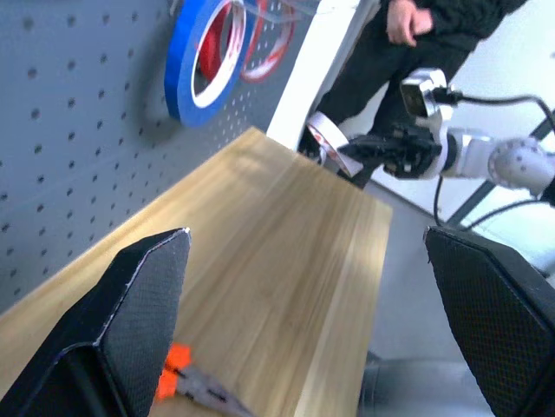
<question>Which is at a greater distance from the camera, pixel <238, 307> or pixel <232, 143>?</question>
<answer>pixel <232, 143></answer>
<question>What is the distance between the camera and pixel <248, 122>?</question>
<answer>57 centimetres</answer>
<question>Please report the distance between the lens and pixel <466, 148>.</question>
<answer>46 centimetres</answer>
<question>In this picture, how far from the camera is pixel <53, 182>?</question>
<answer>24 centimetres</answer>
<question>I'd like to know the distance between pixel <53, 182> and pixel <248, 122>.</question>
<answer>38 centimetres</answer>
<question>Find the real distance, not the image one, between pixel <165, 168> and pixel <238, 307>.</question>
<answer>17 centimetres</answer>
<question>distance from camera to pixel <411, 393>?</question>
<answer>38 centimetres</answer>
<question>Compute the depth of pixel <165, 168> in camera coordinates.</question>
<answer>38 centimetres</answer>
